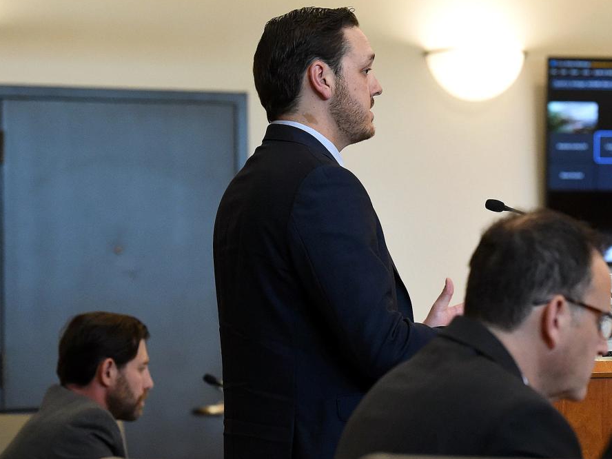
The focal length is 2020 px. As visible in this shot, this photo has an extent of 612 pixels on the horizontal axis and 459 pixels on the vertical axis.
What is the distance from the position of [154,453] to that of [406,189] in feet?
5.65

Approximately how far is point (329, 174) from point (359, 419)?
3.88ft

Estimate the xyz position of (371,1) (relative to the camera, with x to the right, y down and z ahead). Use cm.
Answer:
(30, -104, 919)

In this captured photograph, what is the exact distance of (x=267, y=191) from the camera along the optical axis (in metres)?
3.80

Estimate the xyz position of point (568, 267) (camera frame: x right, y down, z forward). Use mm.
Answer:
(344, 50, 2639)

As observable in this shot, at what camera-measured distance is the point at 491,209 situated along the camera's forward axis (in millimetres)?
4510

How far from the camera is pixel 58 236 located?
27.8 ft

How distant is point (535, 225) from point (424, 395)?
1.03 ft

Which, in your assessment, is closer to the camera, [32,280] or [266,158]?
[266,158]

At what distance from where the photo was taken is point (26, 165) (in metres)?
8.45

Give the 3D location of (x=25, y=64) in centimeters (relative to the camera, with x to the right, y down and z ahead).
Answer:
(-118, -70, 851)

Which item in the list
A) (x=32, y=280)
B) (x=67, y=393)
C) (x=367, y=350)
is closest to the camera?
(x=367, y=350)

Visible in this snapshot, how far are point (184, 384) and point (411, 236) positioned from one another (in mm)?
1316

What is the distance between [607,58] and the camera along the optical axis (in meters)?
9.28

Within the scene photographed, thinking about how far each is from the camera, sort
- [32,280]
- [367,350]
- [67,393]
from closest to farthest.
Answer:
[367,350] → [67,393] → [32,280]

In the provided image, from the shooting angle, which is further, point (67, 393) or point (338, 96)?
point (67, 393)

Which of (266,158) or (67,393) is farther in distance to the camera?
(67,393)

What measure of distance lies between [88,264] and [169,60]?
3.18 feet

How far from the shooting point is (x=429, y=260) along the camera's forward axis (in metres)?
9.21

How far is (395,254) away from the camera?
915 cm

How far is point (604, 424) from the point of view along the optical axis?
4.38m

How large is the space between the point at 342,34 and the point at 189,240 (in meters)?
4.60

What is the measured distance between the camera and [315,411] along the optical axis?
12.1 feet
